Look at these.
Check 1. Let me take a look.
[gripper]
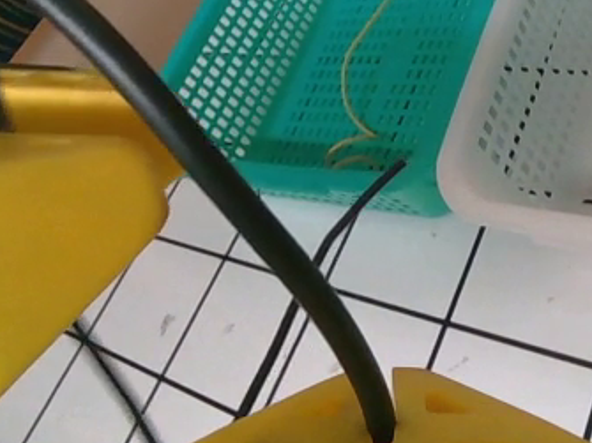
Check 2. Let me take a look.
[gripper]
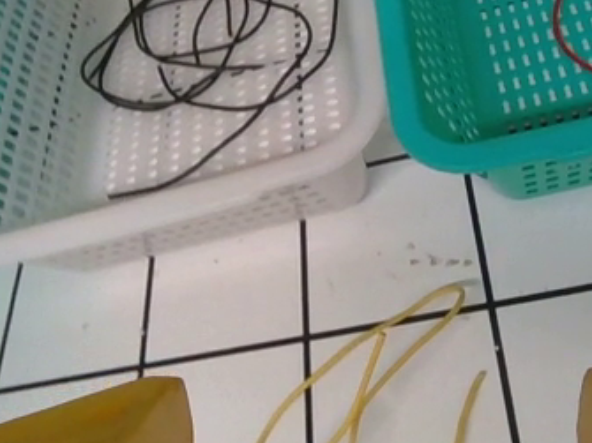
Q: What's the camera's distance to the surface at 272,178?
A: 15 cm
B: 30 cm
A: B
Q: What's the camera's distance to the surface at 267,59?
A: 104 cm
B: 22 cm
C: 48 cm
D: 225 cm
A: C
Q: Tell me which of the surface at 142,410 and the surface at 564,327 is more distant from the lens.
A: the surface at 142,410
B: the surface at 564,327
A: B
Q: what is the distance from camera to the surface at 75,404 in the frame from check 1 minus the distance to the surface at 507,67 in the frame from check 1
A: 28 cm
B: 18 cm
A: B
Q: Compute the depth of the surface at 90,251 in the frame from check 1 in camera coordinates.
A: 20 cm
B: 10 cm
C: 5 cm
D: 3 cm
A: B
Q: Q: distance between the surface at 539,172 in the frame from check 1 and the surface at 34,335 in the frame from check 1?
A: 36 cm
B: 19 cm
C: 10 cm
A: A
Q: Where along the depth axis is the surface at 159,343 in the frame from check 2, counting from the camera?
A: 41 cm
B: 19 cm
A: A
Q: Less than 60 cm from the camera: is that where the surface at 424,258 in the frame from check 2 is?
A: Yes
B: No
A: A
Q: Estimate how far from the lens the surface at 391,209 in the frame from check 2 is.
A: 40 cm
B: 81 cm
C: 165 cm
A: A
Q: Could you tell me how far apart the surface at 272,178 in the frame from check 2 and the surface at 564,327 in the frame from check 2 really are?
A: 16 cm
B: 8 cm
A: A
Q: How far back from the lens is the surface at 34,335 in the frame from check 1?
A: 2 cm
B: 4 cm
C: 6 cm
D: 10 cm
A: D
